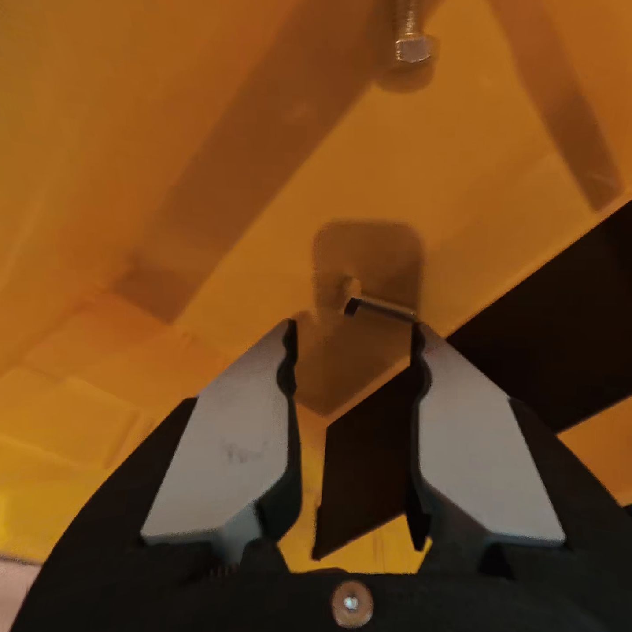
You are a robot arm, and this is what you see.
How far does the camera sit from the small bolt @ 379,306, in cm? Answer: Looks like 16.6 cm.
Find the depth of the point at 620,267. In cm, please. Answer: I'd say 12.1 cm.
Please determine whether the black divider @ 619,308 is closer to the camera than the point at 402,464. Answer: yes
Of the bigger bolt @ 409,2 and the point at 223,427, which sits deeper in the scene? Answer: I'd go with the bigger bolt @ 409,2.
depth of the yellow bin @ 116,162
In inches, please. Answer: Estimated at 4.0 in.
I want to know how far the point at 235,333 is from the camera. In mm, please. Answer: Roughly 185 mm.
